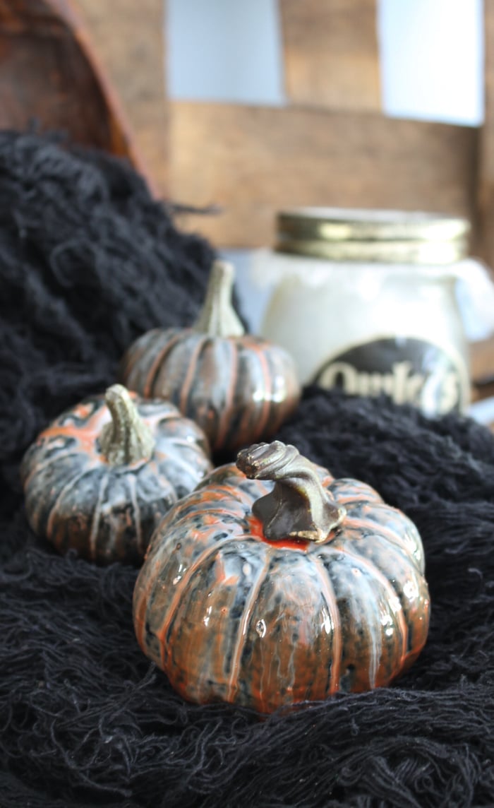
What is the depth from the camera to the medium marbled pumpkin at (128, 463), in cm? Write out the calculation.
Edges: (167, 401), (55, 547)
True size across the line of sight ≈ 5.3 cm
Size in pixels = √((167 - 55)² + (547 - 401)²) = 184 px
Focal length ≈ 1280 px
Depth = focal length · true size / size in pixels = 1280 · 5.3 / 184 = 36.9 cm
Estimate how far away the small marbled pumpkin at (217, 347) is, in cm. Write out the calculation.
Edges: (151, 330), (259, 439)
True size across the line of sight ≈ 5.0 cm
Size in pixels = √((259 - 151)² + (439 - 330)²) = 153 px
Depth = focal length · true size / size in pixels = 1280 · 5.0 / 153 = 41.8 cm
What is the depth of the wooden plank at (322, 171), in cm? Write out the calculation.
Edges: (167, 171), (474, 186)
True size across the line of sight ≈ 17.5 cm
Size in pixels = √((474 - 167)² + (186 - 171)²) = 307 px
Depth = focal length · true size / size in pixels = 1280 · 17.5 / 307 = 73.0 cm
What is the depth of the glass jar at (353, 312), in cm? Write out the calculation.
Edges: (260, 328), (464, 328)
True size across the line of sight ≈ 8.2 cm
Size in pixels = 464 - 260 = 204 px
Depth = focal length · true size / size in pixels = 1280 · 8.2 / 204 = 51.5 cm
